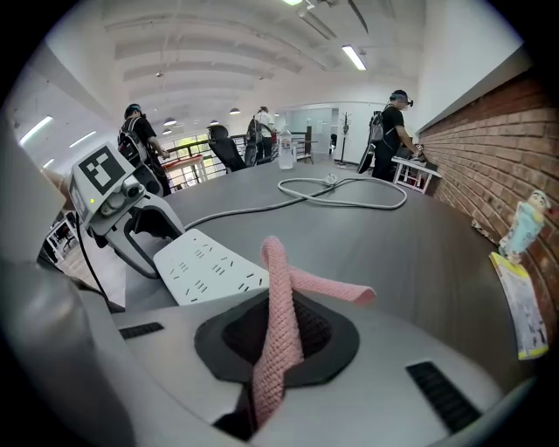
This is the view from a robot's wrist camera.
(1) How far away from the viewer does pixel x=372, y=305 sit? No need to be exact. Tell me briefly.
Solution: Roughly 117 mm from the viewpoint.
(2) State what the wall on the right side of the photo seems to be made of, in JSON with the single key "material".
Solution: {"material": "brick"}
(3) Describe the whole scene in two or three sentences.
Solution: A wide-angle view shows a dark grey table with a looped cable, a clear bottle, a white board with dark slots and a device bearing a black-and-white square marker, while a strip of pink textured cloth is near the camera. A small figurine and a colourful printed item are at the right, by a brick wall. In the background, several people wearing backpacks stand in a bright room with ceiling lights.
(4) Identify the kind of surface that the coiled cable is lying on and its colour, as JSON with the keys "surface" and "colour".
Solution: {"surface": "tabletop", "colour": "dark grey"}
(5) Now find how far pixel x=364, y=230 is from the cloth near x=281, y=297. No need to be exact. Tell me briefly.
Solution: Looks like 214 mm.
